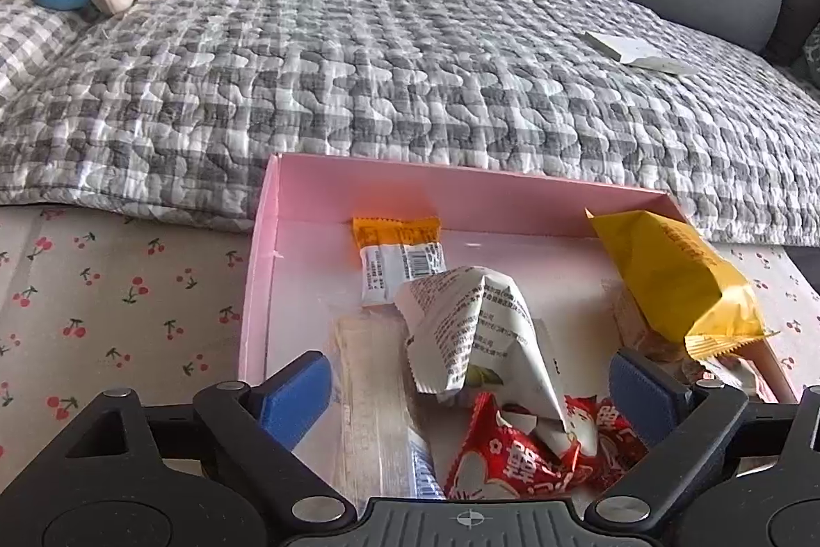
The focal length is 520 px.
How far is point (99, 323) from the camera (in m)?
0.207
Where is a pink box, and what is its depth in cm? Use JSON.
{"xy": [526, 227], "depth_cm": 32.3}
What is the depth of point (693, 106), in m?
0.415
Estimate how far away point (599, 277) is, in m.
0.314
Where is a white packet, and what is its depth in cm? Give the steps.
Location: (472, 337)
Opposite edges: (412, 373), (536, 338)
Size in pixels = sqrt((536 - 412)^2 + (373 - 338)^2) = 129 px
Actual size ≈ 4.9 cm
Distance = focal length * actual size / size in pixels = 520 * 4.9 / 129 = 19.8 cm
